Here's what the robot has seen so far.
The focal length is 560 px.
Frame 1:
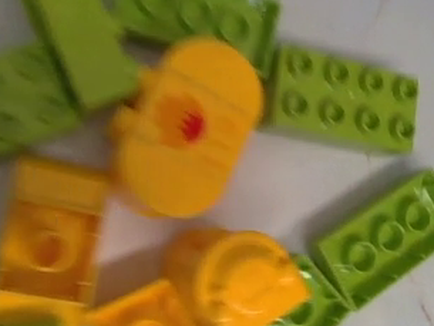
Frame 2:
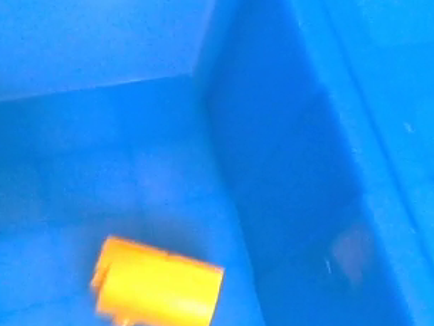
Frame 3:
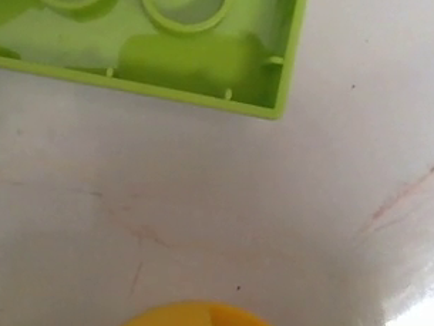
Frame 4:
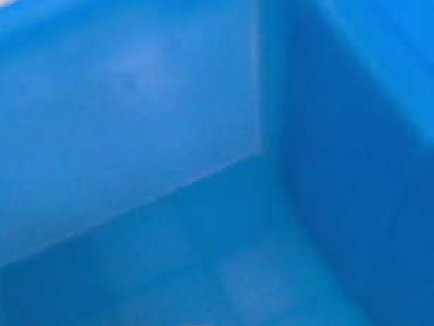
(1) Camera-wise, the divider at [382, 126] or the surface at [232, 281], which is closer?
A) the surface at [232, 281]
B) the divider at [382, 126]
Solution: B
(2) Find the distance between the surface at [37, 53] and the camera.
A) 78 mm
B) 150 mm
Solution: B
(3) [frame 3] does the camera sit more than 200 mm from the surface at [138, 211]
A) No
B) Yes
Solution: A
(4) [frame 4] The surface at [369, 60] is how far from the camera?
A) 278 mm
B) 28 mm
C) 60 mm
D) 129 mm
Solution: D
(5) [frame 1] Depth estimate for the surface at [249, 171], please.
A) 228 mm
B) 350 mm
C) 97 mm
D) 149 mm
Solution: A
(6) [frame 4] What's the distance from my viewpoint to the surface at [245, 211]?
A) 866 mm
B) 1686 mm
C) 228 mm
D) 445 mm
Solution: C
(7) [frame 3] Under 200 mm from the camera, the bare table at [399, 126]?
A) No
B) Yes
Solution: B
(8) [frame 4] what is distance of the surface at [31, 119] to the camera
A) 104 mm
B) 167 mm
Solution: B
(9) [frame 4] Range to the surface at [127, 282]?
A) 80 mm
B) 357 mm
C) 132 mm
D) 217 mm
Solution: D
